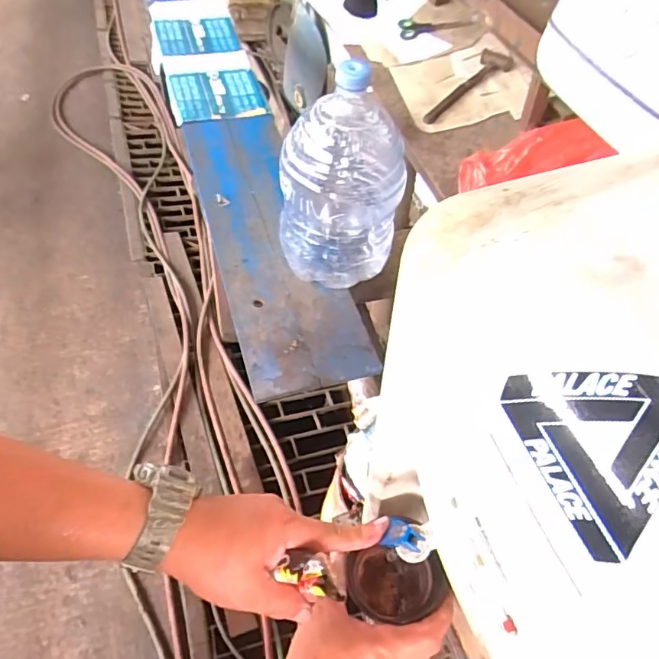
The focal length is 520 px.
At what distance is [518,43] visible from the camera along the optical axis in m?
0.667

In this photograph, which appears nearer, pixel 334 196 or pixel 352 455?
pixel 334 196

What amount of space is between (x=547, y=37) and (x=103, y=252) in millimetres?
1559

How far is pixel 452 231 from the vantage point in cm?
23.9

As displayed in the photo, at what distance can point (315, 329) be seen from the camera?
1.067 metres

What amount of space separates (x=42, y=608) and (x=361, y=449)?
2.666 feet

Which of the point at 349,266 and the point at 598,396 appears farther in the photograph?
the point at 349,266

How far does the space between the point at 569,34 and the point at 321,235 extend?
0.592m

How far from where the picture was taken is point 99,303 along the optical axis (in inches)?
64.27

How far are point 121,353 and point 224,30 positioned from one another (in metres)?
1.075

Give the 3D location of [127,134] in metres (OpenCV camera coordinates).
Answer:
(-0.818, -0.787, 2.110)

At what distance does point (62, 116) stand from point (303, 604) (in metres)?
2.310

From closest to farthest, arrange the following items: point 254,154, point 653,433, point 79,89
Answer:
point 653,433 → point 254,154 → point 79,89

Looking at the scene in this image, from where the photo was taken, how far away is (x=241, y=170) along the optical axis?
55.18 inches

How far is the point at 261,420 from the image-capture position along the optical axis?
1.449 metres

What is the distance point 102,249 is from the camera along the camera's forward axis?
5.672 ft

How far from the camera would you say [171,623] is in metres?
1.149

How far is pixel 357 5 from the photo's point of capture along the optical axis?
0.967 metres

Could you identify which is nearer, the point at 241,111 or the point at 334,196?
the point at 334,196

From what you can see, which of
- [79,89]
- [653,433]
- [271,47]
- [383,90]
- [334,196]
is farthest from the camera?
[271,47]

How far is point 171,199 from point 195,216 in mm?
141

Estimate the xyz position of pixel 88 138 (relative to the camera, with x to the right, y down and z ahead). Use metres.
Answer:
(-0.961, -0.760, 2.079)

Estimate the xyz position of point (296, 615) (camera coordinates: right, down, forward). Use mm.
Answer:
(-25, 217, 397)
